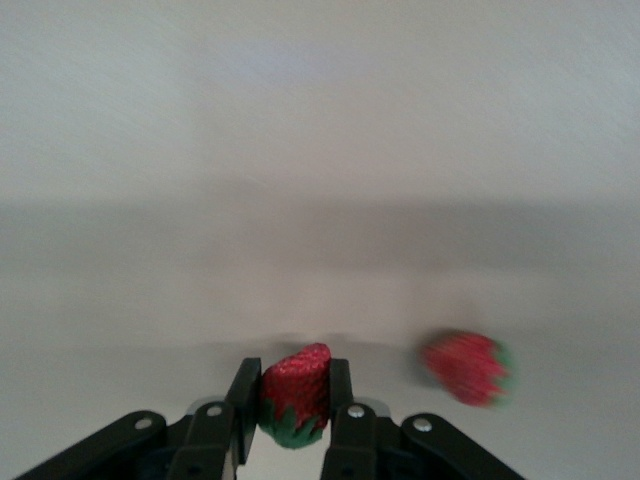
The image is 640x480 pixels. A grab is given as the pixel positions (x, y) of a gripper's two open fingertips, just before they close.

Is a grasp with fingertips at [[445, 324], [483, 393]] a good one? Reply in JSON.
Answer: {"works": true}

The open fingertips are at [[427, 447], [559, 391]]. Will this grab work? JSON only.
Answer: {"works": false, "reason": "misses"}

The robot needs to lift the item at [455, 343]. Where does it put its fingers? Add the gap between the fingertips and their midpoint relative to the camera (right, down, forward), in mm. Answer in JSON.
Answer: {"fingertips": [[397, 390], [534, 331]], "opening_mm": 66, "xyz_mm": [64, 54, 172]}

